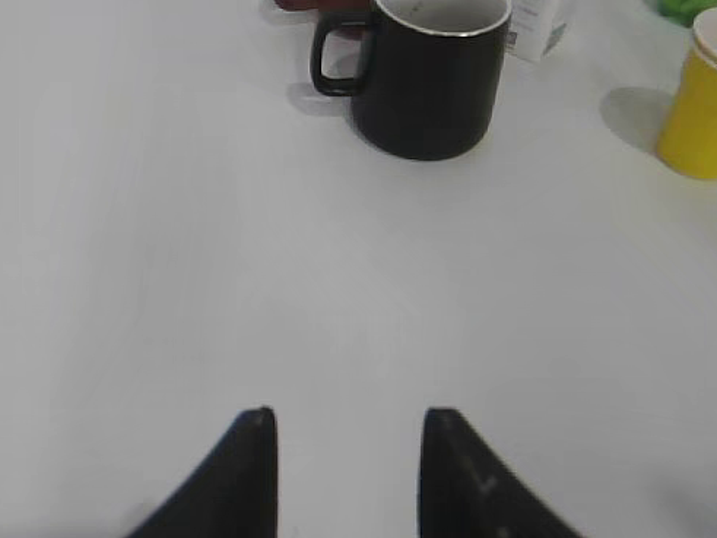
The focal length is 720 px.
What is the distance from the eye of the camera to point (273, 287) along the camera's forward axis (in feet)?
1.206

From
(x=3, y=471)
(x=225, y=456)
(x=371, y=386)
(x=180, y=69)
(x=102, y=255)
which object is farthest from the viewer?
(x=180, y=69)

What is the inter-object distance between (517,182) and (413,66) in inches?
3.82

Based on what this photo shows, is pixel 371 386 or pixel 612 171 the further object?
pixel 612 171

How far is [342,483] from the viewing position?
0.301m

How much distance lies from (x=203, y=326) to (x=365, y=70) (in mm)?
186

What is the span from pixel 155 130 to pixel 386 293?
18.4 centimetres

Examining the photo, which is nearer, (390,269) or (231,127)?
(390,269)

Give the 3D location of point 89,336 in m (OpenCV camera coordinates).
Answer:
(-0.127, 0.032, 0.336)

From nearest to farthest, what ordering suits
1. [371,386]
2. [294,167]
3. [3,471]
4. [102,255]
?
[3,471], [371,386], [102,255], [294,167]

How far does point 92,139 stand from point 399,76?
188mm

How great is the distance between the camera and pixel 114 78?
47.3 centimetres

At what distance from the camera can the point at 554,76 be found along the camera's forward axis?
20.57 inches

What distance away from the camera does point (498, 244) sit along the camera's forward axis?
0.403 m

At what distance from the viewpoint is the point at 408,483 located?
0.304m

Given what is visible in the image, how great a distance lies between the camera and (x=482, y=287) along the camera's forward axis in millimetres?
381

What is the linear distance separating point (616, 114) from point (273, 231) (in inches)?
10.22

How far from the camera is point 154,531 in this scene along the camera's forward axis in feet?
0.261

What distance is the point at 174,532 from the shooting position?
79 mm

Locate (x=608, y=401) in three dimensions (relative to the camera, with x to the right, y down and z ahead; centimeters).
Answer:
(11.6, 6.2, 34.1)

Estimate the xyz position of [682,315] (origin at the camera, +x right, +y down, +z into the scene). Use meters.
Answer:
(0.168, 0.024, 0.382)

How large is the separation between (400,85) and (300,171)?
0.253 feet

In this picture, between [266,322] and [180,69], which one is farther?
[180,69]
